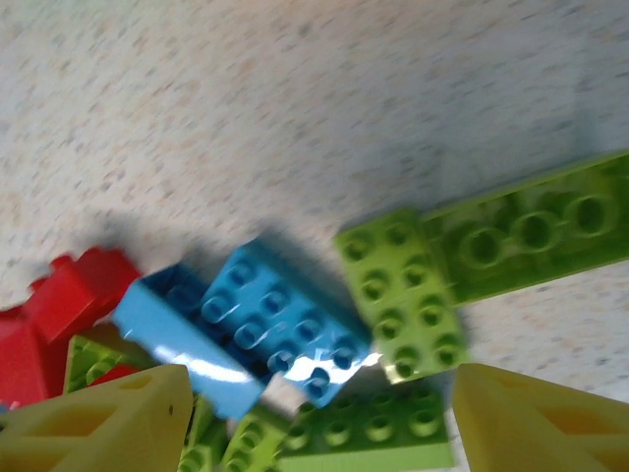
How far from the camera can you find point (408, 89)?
5.53 inches

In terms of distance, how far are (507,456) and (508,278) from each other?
0.069 meters

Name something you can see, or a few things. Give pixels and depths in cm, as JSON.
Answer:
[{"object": "blue lego", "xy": [276, 329], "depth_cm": 14.6}]

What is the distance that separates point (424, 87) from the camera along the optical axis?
0.139 meters

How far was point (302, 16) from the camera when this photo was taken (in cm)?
14.4

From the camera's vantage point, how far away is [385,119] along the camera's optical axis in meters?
0.144

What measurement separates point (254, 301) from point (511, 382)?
0.093 meters

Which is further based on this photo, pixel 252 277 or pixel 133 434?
pixel 252 277

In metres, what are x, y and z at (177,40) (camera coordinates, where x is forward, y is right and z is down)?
(0.155, -0.056, -0.081)

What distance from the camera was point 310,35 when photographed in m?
0.144

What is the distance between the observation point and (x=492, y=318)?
0.148 meters

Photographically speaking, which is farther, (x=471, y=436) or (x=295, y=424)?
(x=295, y=424)

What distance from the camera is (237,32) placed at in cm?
15.0

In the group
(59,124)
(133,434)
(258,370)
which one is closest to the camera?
(133,434)

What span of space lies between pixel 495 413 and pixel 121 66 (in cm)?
18.2

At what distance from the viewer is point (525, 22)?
129mm

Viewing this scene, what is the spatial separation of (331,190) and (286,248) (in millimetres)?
31

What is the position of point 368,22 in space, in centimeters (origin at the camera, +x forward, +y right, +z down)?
(13.9, 1.9, -8.0)
